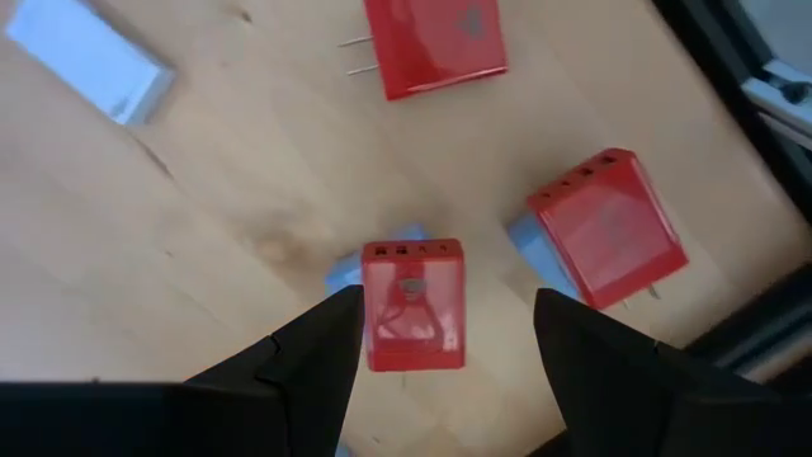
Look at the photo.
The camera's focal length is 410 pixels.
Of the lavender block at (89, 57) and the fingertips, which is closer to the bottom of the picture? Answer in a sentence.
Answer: The fingertips are nearer the bottom of the picture than the lavender block at (89, 57).
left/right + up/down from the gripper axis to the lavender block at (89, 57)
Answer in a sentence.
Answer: It's 16.0 centimetres left and 6.7 centimetres up.
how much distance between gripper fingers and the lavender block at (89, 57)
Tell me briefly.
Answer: Around 20.5 centimetres to the lavender block at (89, 57).
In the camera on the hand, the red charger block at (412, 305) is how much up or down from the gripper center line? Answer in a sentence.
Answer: Go 3.7 centimetres down.
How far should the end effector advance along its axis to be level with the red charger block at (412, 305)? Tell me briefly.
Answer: Still 6.3 centimetres.
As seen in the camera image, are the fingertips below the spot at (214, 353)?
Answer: No.
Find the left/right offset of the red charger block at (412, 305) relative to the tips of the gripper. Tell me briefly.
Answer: Estimate: 0.9 centimetres left.
